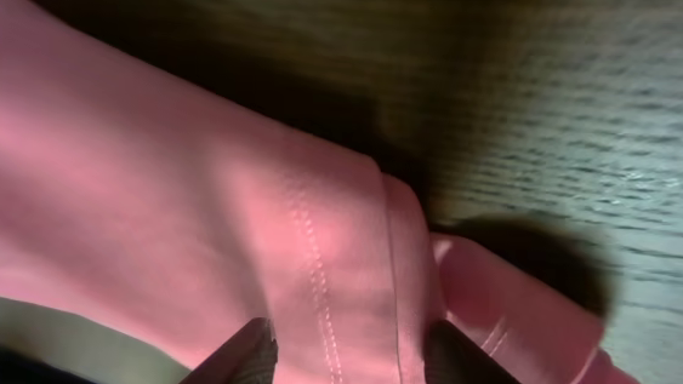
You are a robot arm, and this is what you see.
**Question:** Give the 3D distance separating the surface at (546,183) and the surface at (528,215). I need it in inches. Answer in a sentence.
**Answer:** The segment joining the surface at (546,183) and the surface at (528,215) has a length of 0.4 inches.

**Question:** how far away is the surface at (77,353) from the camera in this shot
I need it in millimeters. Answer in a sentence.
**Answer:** Relative to the camera, the surface at (77,353) sits at a depth of 335 millimeters.

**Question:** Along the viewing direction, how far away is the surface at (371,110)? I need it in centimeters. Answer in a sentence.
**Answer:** Seen from the camera, the surface at (371,110) lies at a depth of 8.1 centimeters.

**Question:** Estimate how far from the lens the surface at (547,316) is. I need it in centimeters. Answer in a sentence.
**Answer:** The camera sees the surface at (547,316) at a depth of 8.8 centimeters.

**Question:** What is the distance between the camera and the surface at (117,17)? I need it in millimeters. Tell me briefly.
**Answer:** The surface at (117,17) sits 87 millimeters from the camera.

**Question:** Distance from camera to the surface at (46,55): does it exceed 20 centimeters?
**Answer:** No.

